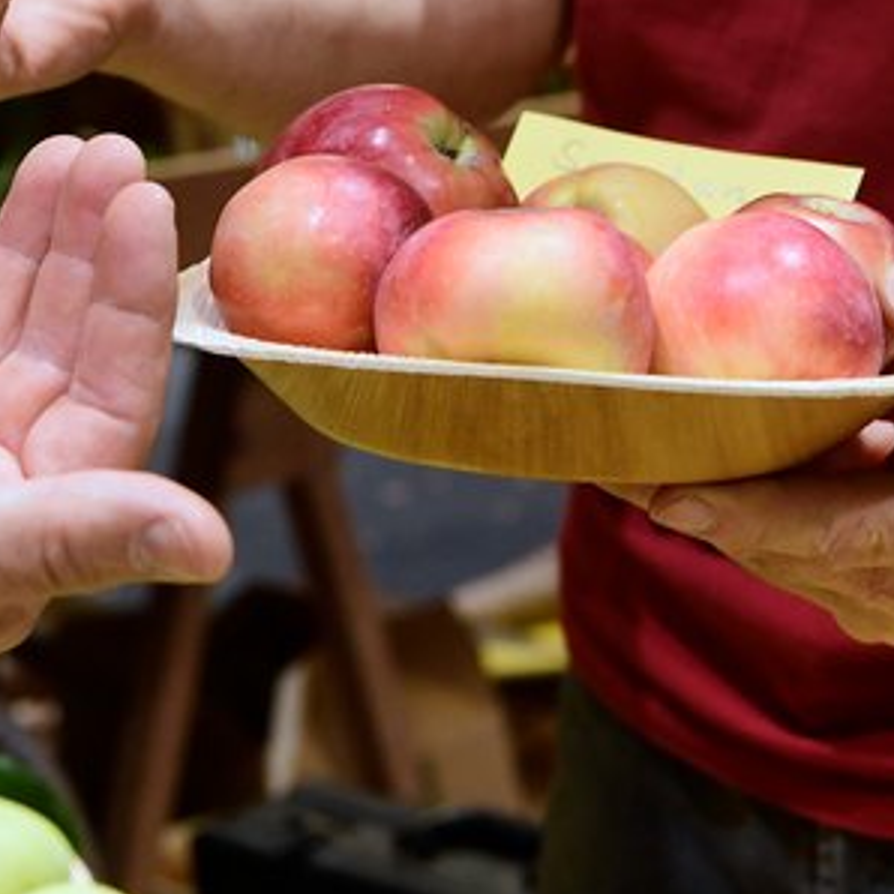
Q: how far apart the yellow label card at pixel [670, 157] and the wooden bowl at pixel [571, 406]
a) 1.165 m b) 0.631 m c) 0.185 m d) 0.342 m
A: c
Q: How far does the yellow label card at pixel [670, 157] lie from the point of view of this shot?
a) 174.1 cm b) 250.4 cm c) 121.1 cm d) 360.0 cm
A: c
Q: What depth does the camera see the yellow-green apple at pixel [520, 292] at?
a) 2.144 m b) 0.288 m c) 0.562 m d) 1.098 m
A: d
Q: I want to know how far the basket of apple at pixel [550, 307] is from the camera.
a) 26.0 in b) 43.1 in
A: b
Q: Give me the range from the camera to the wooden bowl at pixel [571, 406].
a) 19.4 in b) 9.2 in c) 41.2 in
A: c
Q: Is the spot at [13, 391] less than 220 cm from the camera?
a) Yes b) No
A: a
